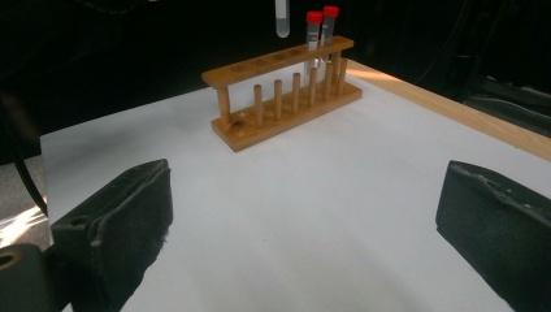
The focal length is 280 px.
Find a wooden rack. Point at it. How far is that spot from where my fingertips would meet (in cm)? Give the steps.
Where the fingertips would meet: at (297, 172), depth: about 11.2 cm
Wooden rack: at (247, 126), depth: about 38.2 cm
Ahead = object depth - fingertip depth = 38.2 - 11.2 = 27.0 cm
Right of the fingertips: about -4.6 cm
Down from the fingertips: about -4.5 cm
Distance = sqrt(ahead^2 + right^2 + down^2) = sqrt(27.0^2 + (-4.6)^2 + (-4.5)^2) = 27.8 cm
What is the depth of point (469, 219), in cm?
7.7
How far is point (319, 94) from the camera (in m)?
0.45
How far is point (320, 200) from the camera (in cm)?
29.6
